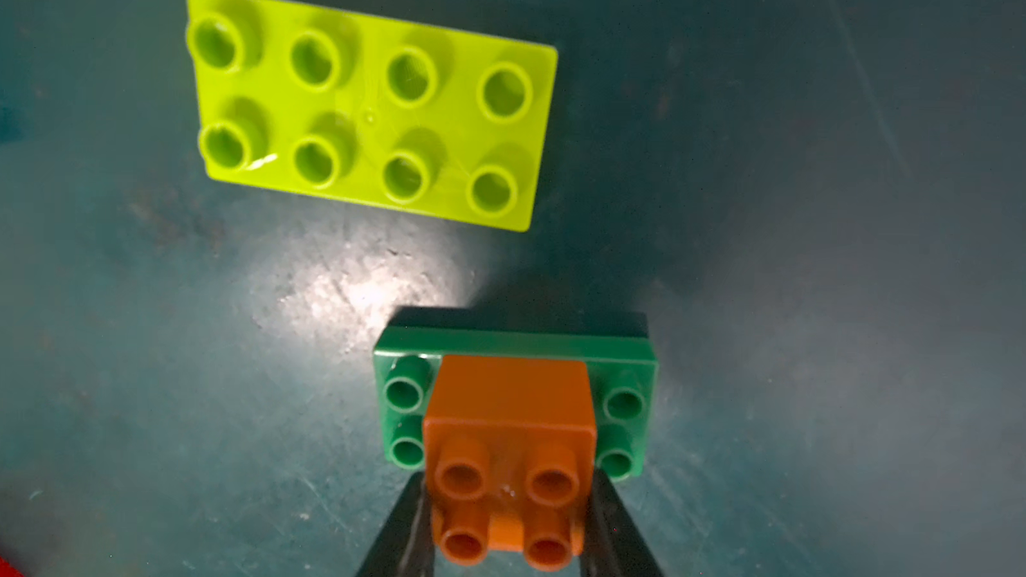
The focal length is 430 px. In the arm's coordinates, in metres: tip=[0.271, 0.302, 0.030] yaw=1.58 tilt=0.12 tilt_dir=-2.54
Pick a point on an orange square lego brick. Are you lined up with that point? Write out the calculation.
Orange square lego brick: pixel (510, 408)
Going straight down, the gripper lands at: (497, 500)
Gap right in the image ≈ 0.003 m
Gap up in the image ≈ 0.027 m
Image right, in the arm's axes = (cos(yaw), sin(yaw)) = (cos(1.58), sin(1.58)) = (-0.009, 1.000)
Image up, in the arm's axes = (-sin(yaw), cos(yaw)) = (-1.000, -0.009)
Move = gap right × image right + gap up × image up = 0.003 × (-0.009, 1.000) + 0.027 × (-1.000, -0.009) = (-0.027, 0.003) m
New position = tip + move = (0.271, 0.302) + (-0.027, 0.003) = (0.244, 0.305) m
Distance to move = √((-0.027)² + 0.003²) = 0.027 m
Lined up (within 0.02 m)? 0.027 ≥ 0.02, so no
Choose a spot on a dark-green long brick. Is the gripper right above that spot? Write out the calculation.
Dark-green long brick: pixel (510, 340)
Going straight down, the gripper lands at: (497, 500)
Gap right in the image ≈ 0.002 m
Gap up in the image ≈ 0.028 m
Image right, in the arm's axes = (cos(yaw), sin(yaw)) = (cos(1.58), sin(1.58)) = (-0.009, 1.000)
Image up, in the arm's axes = (-sin(yaw), cos(yaw)) = (-1.000, -0.009)
Move = gap right × image right + gap up × image up = 0.002 × (-0.009, 1.000) + 0.028 × (-1.000, -0.009) = (-0.028, 0.002) m
New position = tip + move = (0.271, 0.302) + (-0.028, 0.002) = (0.243, 0.304) m
Distance to move = √((-0.028)² + 0.002²) = 0.028 m
Lined up (within 0.02 m)? 0.028 ≥ 0.02, so no
